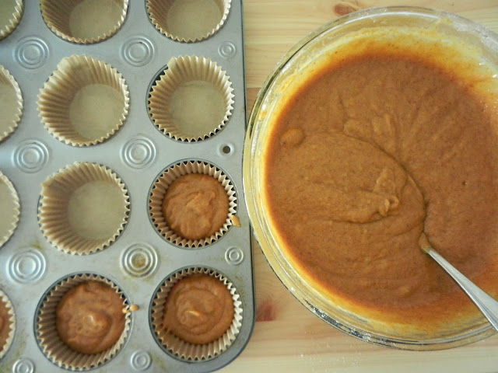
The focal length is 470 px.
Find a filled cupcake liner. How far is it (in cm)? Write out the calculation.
Location: (53, 336)
Opposite edges: (68, 277), (77, 370)
Span in pixels = √((77 - 68)² + (370 - 277)²) = 93 px
Physical span ≈ 6.7 cm
Depth = focal length · physical span / span in pixels = 470 · 6.7 / 93 = 33.9 cm
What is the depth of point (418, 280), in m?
0.281
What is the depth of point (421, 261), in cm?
27.9
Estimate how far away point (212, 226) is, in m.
0.343
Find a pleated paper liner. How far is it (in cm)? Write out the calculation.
Location: (83, 208)
Opposite edges: (52, 244), (113, 172)
Span in pixels = √((113 - 52)² + (244 - 172)²) = 94 px
Physical span ≈ 7.1 cm
Depth = focal length · physical span / span in pixels = 470 · 7.1 / 94 = 35.5 cm
